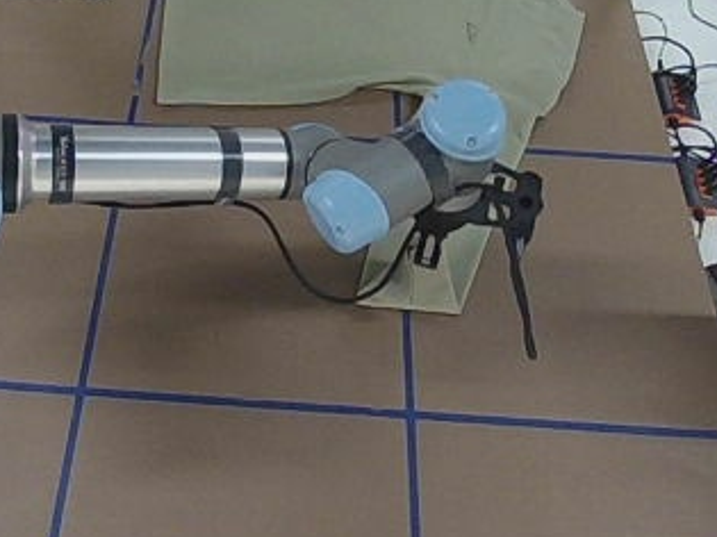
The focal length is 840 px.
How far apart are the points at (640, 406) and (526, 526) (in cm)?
21.2
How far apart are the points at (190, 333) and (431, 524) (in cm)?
35.7
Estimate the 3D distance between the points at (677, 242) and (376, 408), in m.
0.488
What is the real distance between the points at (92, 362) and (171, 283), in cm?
14.3
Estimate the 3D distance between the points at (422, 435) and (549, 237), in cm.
33.9
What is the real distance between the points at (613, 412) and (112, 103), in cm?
79.6
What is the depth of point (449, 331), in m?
1.065
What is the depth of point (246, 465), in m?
0.973
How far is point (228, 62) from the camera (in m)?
1.318
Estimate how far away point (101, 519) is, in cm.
93.7
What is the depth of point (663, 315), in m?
1.081
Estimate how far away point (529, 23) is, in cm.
137.0
